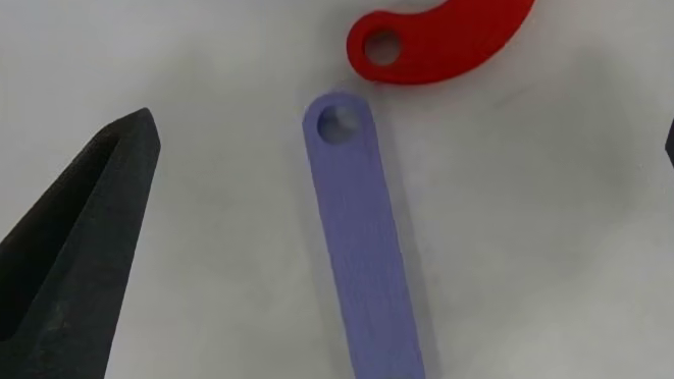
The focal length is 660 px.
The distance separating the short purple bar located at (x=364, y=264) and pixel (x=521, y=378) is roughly 2.0 in.
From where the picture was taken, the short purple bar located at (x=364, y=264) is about 6.7 in away.
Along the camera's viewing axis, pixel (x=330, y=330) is 7.0 in out.
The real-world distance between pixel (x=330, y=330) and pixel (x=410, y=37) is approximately 3.1 in.
